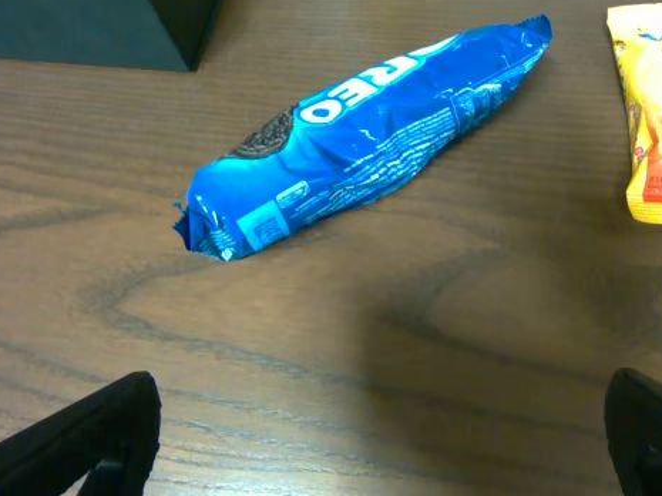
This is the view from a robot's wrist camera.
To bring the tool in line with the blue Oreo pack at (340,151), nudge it left.
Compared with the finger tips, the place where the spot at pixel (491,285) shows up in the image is higher.
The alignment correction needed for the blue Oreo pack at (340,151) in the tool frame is 15 millimeters to the left and 24 millimeters up.
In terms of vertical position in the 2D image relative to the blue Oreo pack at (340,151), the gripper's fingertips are further down.
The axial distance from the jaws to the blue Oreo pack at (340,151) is 118 millimeters.
